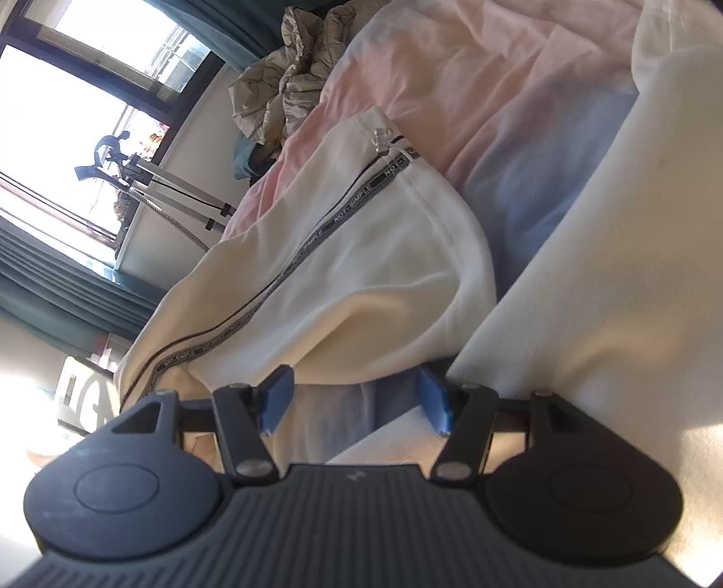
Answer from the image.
Query: Which of the spot at (x=562, y=118) or the spot at (x=354, y=31) is the shorter distance from the camera? Return JSON.
Result: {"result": "spot at (x=562, y=118)"}
Query: Order the spot at (x=193, y=386) and the spot at (x=171, y=146) by distance to the camera: which is closest? Return JSON.
Result: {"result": "spot at (x=193, y=386)"}
Query: whether the spot at (x=171, y=29) is farther from the viewer than the spot at (x=397, y=25)
Return JSON.
Result: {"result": true}
Query: If I'm looking through this camera, how far away is the spot at (x=245, y=466)? (Unit: millimetres) Return JSON.
Result: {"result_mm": 57}
Query: What distance is there between the spot at (x=193, y=386) and the spot at (x=245, y=466)? (Unit: millimetres) Return JSON.
Result: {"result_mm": 298}
